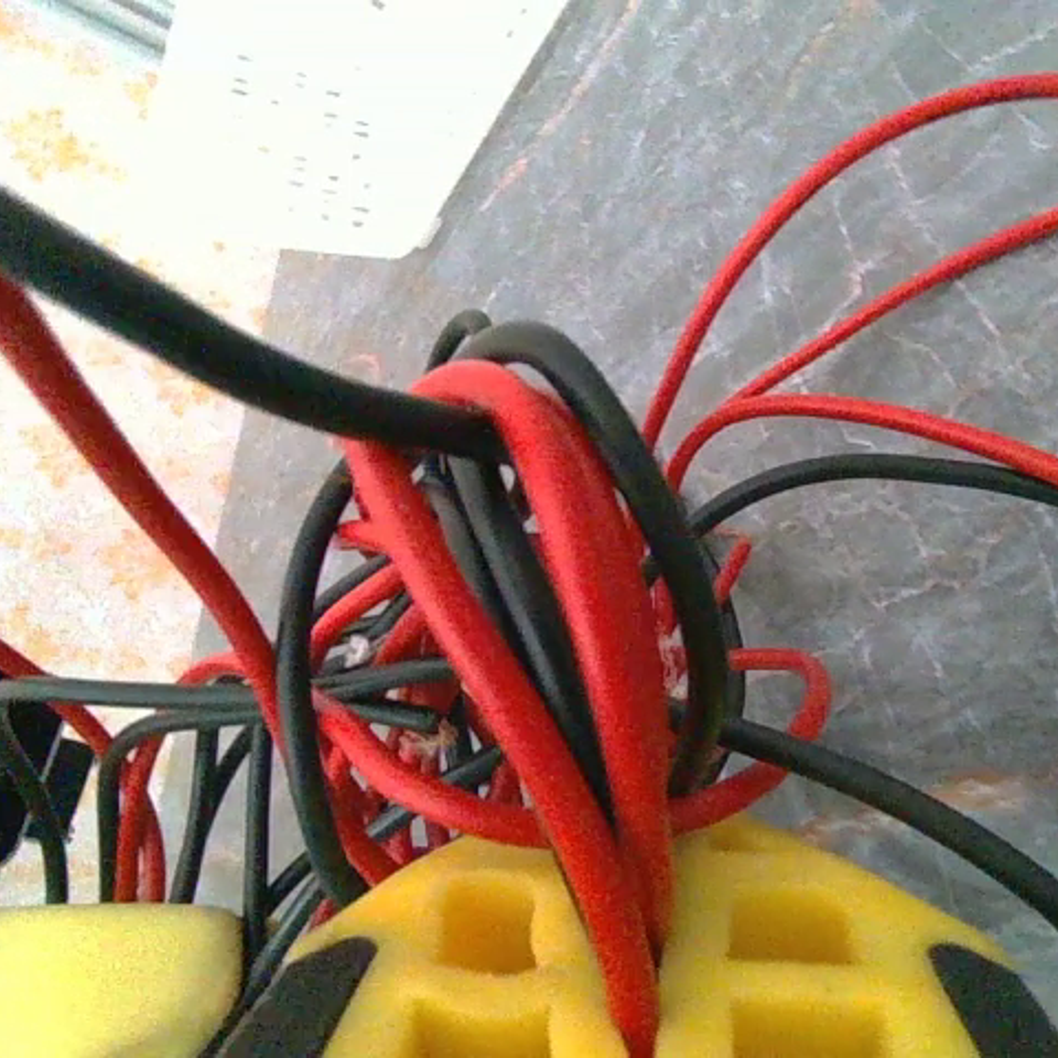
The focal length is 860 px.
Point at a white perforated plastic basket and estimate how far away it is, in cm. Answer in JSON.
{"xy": [320, 126], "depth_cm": 29.3}
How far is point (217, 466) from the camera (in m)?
0.66
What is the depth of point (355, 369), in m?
0.41
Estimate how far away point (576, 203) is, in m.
0.27
